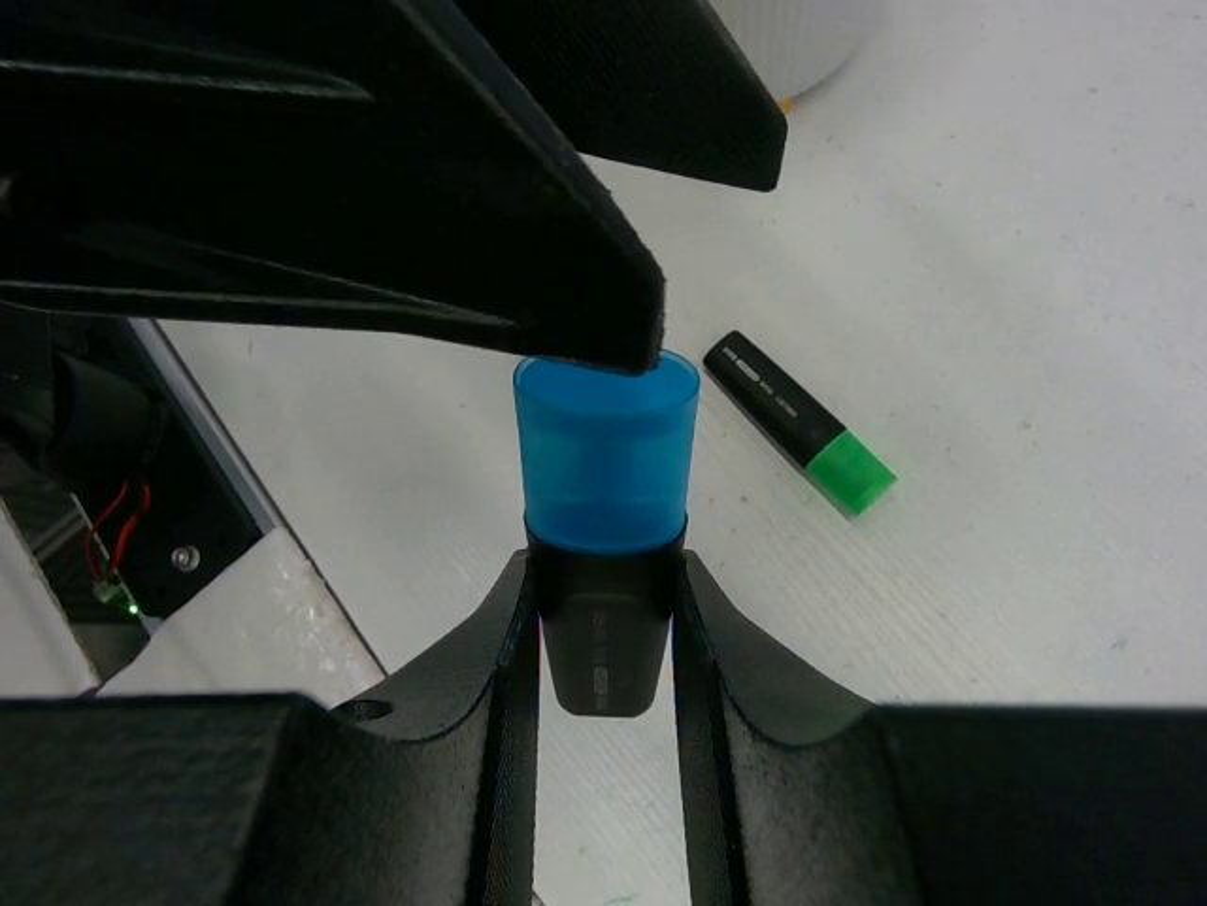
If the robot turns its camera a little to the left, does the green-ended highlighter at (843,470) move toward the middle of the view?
no
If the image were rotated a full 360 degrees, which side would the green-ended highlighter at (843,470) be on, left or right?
right
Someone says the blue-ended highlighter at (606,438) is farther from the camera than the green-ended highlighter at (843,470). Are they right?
no
